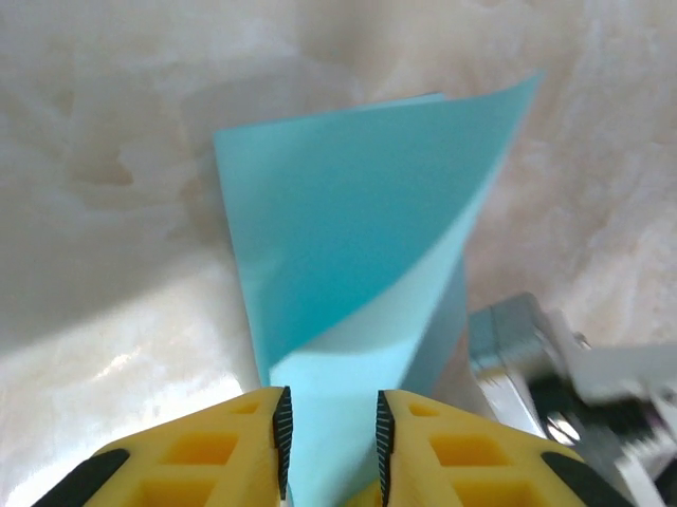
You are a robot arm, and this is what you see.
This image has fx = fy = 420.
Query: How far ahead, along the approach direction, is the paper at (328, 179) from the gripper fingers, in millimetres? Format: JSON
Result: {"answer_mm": 64}
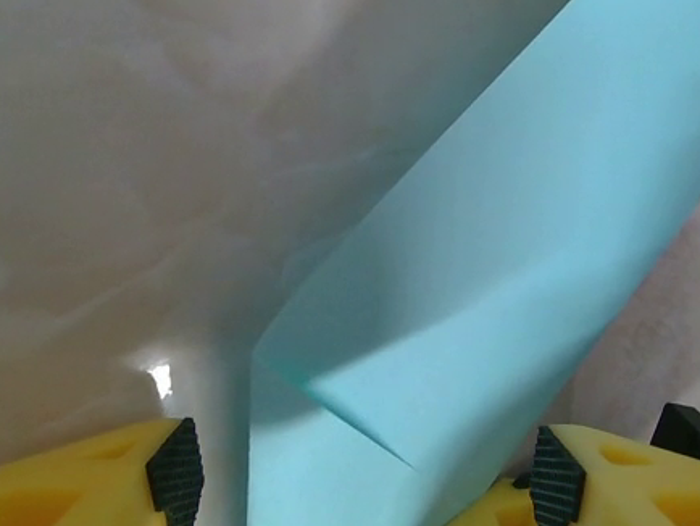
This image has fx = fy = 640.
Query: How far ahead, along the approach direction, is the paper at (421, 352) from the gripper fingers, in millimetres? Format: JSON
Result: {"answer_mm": 31}
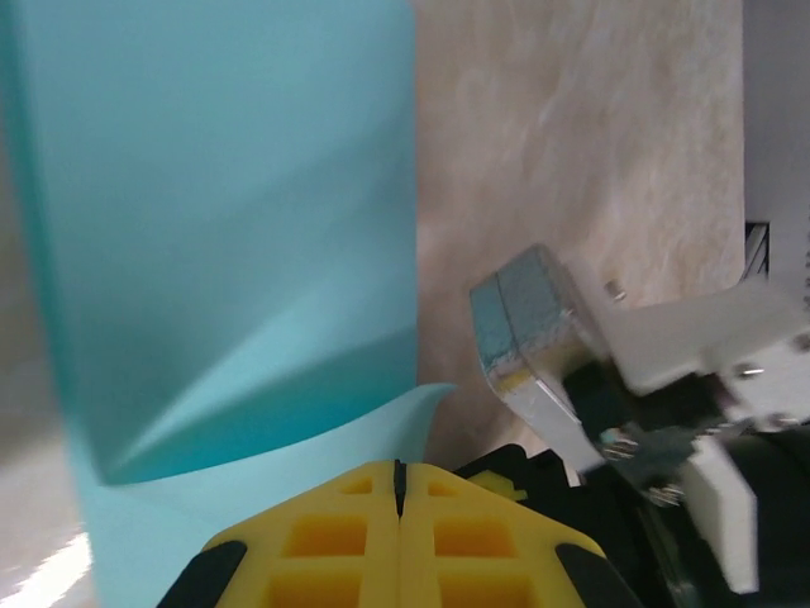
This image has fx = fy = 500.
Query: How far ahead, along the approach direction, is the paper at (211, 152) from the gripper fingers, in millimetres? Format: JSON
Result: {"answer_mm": 49}
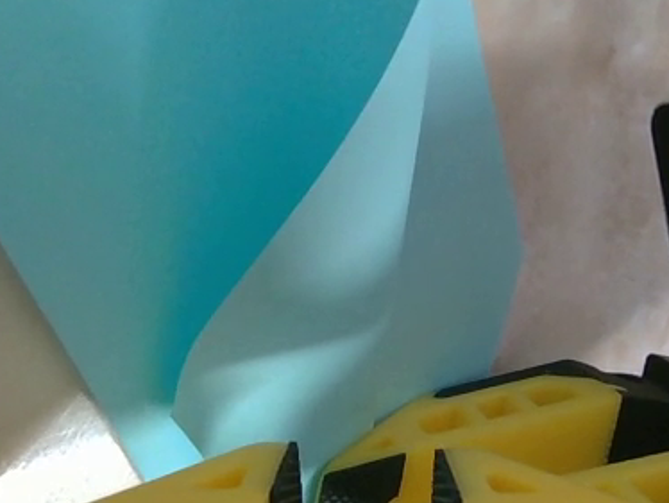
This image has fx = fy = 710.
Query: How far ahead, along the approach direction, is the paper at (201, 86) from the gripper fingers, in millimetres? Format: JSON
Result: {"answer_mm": 31}
